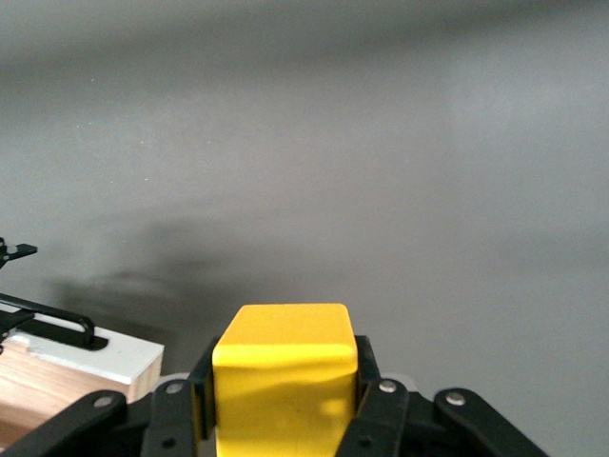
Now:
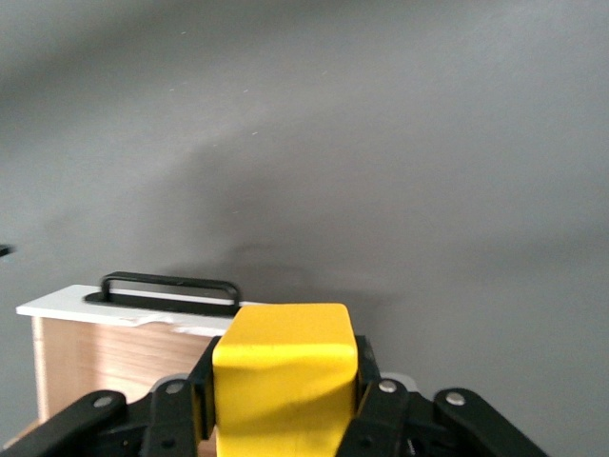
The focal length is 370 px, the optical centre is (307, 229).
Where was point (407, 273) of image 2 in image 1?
hidden
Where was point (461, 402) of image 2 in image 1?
on the gripper
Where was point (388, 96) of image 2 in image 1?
[257, 175]
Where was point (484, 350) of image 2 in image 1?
hidden
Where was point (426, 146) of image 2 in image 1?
[283, 221]
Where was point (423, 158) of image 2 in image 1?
[280, 230]
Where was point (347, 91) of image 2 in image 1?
[224, 163]
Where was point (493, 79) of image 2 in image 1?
[342, 179]
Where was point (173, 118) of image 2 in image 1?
[76, 152]
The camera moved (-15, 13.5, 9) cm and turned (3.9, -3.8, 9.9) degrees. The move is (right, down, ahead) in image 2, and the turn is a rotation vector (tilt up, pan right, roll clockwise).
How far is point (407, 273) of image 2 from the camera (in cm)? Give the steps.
Same point in image 1: hidden, so can't triangulate
Depth by eye ≈ 50.7 cm
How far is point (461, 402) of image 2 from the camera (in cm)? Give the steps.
Same point in image 1: it moves with the camera, so can't triangulate
Depth by eye ≈ 10.4 cm
